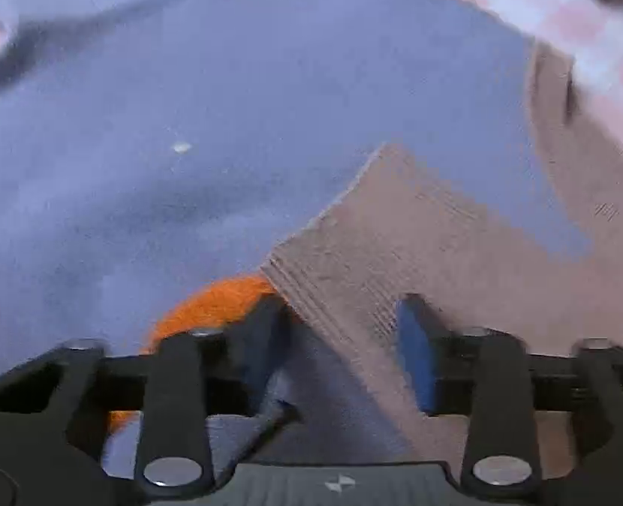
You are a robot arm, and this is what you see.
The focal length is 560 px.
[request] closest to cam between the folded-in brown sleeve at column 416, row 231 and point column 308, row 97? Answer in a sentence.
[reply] That's the folded-in brown sleeve at column 416, row 231.
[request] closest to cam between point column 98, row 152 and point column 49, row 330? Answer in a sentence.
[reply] That's point column 49, row 330.
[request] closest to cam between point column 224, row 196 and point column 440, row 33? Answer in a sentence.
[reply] That's point column 224, row 196.
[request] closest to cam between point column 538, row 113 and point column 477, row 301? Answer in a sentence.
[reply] That's point column 477, row 301.
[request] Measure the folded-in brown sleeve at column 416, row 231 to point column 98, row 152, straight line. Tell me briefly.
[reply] Straight line: 98 mm.
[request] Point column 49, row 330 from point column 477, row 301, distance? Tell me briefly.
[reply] Just about 114 mm.
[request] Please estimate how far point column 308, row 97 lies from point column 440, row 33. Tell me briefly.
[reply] Looks like 66 mm.
